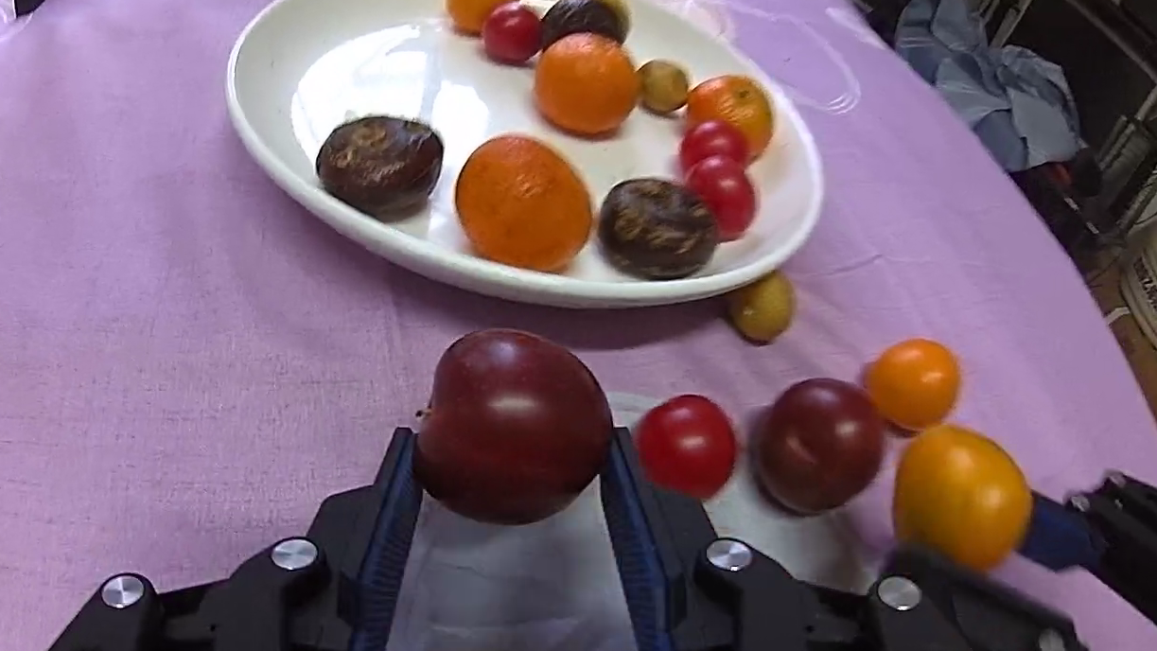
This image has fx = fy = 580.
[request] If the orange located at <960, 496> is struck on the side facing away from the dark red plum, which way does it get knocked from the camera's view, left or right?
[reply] left
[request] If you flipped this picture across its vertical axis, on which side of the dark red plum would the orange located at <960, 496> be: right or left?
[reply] left
